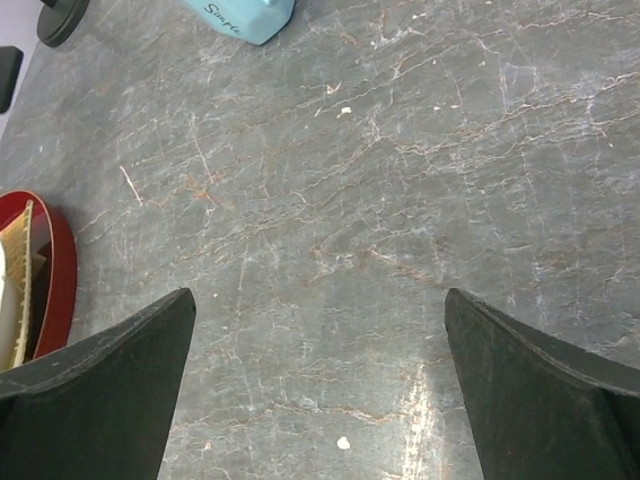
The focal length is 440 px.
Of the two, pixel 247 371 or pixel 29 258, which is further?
pixel 29 258

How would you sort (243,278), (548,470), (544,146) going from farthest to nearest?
(243,278) → (544,146) → (548,470)

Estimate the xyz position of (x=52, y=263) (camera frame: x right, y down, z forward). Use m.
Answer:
(-0.241, 0.021, 0.398)

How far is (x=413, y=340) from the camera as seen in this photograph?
0.738 feet

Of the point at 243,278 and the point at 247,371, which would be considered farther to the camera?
the point at 243,278

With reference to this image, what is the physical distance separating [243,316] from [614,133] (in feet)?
0.757

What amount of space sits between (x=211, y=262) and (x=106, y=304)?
12.5cm

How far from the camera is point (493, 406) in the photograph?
0.108 metres

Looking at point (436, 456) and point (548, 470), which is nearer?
point (548, 470)

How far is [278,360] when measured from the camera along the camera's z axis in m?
0.267

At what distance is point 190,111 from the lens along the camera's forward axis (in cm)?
39.6

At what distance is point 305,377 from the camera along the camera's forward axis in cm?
25.4

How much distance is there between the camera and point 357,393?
0.234 meters

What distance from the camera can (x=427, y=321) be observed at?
224 mm

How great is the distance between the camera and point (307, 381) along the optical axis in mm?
252

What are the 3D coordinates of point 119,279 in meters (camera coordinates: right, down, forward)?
(-0.174, 0.034, 0.382)

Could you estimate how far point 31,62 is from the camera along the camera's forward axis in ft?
2.214

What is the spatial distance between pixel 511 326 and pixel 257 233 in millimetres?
221

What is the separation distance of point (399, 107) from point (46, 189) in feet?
1.442

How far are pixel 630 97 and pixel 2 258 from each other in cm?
44.6

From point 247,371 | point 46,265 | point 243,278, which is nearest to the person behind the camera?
point 247,371

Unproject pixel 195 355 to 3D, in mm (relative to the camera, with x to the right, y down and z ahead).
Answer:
(-86, 79, 305)

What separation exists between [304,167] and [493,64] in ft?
0.431
